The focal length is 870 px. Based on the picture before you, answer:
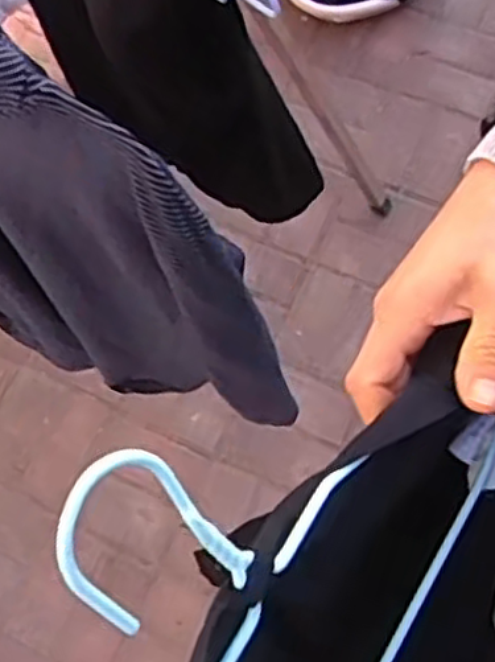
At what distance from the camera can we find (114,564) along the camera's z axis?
4.717ft

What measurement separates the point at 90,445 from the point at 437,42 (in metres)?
0.974

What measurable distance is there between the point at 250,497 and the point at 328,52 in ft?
2.751

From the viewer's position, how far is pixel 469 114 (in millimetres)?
1549

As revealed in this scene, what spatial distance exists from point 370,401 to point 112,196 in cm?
30.7

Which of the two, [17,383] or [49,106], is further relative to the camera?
[17,383]

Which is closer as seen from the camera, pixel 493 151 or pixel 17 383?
pixel 493 151

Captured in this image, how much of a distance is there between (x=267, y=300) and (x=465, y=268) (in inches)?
46.36

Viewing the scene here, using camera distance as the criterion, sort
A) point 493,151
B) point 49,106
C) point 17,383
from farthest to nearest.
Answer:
point 17,383
point 49,106
point 493,151

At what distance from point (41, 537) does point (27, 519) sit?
0.137ft

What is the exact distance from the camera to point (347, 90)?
159.6 centimetres

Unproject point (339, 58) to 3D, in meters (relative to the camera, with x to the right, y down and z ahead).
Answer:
(0.178, -0.523, 1.619)

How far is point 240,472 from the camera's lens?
4.777 feet

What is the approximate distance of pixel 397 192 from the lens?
1.534 meters

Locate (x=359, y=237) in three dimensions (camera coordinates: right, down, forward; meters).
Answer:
(0.202, -0.170, 1.531)

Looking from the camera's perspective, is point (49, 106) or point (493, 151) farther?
point (49, 106)

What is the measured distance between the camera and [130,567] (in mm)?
1440

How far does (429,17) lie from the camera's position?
5.287 ft

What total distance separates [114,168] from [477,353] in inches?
11.92

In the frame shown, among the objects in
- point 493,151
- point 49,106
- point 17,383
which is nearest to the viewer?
point 493,151

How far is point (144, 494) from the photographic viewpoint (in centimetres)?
149.5

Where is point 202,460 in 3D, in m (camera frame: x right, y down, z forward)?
(-0.072, 0.213, 1.476)

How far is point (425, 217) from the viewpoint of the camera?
1530mm
